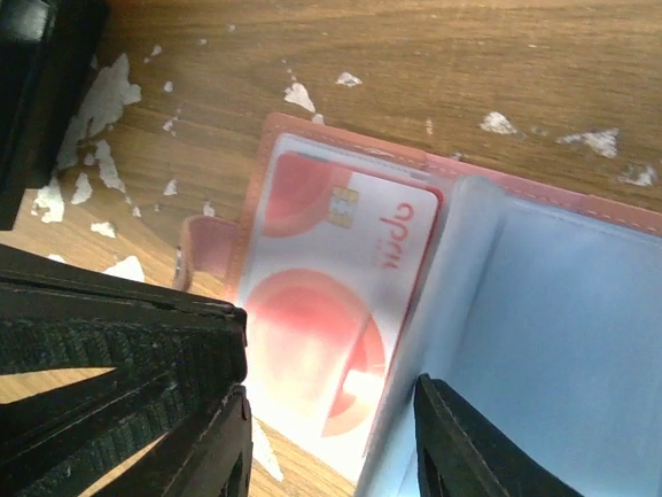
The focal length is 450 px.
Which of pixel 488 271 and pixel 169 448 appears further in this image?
pixel 488 271

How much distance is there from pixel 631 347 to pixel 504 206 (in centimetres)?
4.4

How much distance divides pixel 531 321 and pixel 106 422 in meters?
0.100

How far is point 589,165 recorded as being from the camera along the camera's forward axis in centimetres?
10.9

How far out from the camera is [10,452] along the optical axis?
93 millimetres

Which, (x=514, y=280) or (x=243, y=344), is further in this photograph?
(x=514, y=280)

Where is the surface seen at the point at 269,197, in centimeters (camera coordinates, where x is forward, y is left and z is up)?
(14.6, 2.0, 1.6)

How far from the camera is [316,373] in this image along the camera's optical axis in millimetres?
141

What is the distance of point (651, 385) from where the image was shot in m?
0.100

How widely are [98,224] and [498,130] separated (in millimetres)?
185

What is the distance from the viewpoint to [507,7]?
0.117 meters

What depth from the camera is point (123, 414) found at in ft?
0.287

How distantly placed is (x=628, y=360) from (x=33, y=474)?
127 mm

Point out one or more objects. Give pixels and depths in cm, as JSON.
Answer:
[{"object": "raised light-blue sleeve", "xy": [570, 318], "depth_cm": 10.9}, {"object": "white-red card", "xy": [329, 261], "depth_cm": 13.5}]

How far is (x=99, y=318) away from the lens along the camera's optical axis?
78 millimetres

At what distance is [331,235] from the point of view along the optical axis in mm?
135

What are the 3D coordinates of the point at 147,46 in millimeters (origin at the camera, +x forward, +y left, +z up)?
(193, 79, 87)

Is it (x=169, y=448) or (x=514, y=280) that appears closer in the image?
(x=169, y=448)
